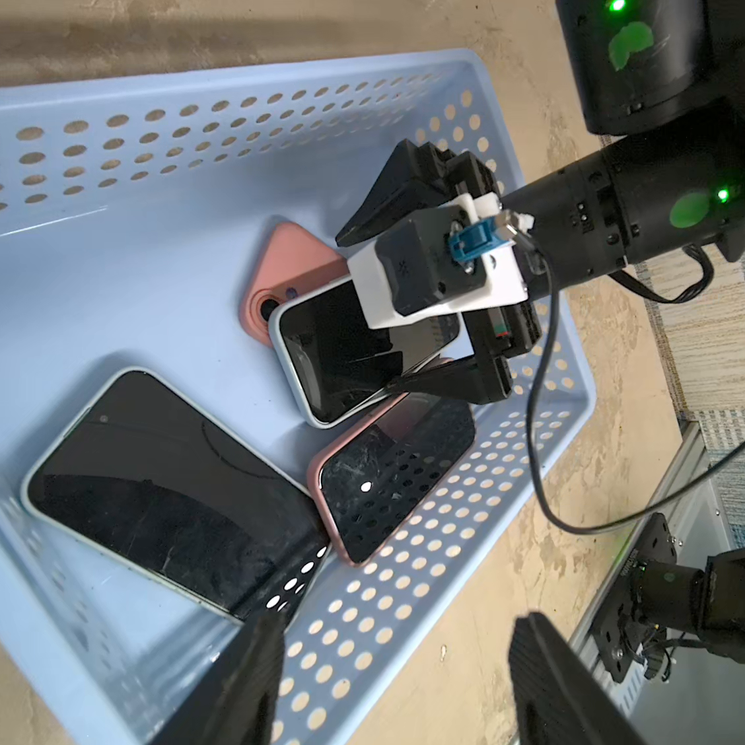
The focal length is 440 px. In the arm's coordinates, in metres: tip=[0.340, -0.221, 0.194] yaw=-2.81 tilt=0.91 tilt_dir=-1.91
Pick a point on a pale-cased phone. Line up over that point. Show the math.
Pale-cased phone: pixel (337, 355)
Where the gripper would land: (199, 549)
Error right in the picture ≈ 0.066 m
Error up in the picture ≈ 0.099 m
Picture right, in the arm's axes = (cos(yaw), sin(yaw)) = (cos(-2.81), sin(-2.81)) = (-0.946, -0.326)
Picture up, in the arm's axes = (-sin(yaw), cos(yaw)) = (0.326, -0.946)
Move = error right × picture right + error up × picture up = 0.066 × (-0.946, -0.326) + 0.099 × (0.326, -0.946) = (-0.030, -0.115) m
New position = tip + move = (0.340, -0.221) + (-0.030, -0.115) = (0.310, -0.336) m
Length of the move = √((-0.030)² + (-0.115)²) = 0.119 m
Already lined up (within 0.02 m)? 0.119 ≥ 0.02, so no
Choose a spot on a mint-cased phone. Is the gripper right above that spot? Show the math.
Mint-cased phone: pixel (172, 486)
Where the gripper would land: (199, 549)
Error right in the picture ≈ -0.015 m
Error up in the picture ≈ 0.028 m
Picture right, in the arm's axes = (cos(yaw), sin(yaw)) = (cos(-2.81), sin(-2.81)) = (-0.946, -0.326)
Picture up, in the arm's axes = (-sin(yaw), cos(yaw)) = (0.326, -0.946)
Move = error right × picture right + error up × picture up = -0.015 × (-0.946, -0.326) + 0.028 × (0.326, -0.946) = (0.023, -0.022) m
New position = tip + move = (0.340, -0.221) + (0.023, -0.022) = (0.363, -0.243) m
Length of the move = √(0.023² + (-0.022)²) = 0.032 m
Lined up (within 0.02 m)? 0.032 ≥ 0.02, so no
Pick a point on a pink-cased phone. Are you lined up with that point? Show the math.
Pink-cased phone: pixel (391, 470)
Where the gripper would land: (199, 549)
Error right in the picture ≈ 0.109 m
Error up in the picture ≈ 0.037 m
Picture right, in the arm's axes = (cos(yaw), sin(yaw)) = (cos(-2.81), sin(-2.81)) = (-0.946, -0.326)
Picture up, in the arm's axes = (-sin(yaw), cos(yaw)) = (0.326, -0.946)
Move = error right × picture right + error up × picture up = 0.109 × (-0.946, -0.326) + 0.037 × (0.326, -0.946) = (-0.091, -0.071) m
New position = tip + move = (0.340, -0.221) + (-0.091, -0.071) = (0.249, -0.292) m
Length of the move = √((-0.091)² + (-0.071)²) = 0.115 m
Lined up (within 0.02 m)? 0.115 ≥ 0.02, so no
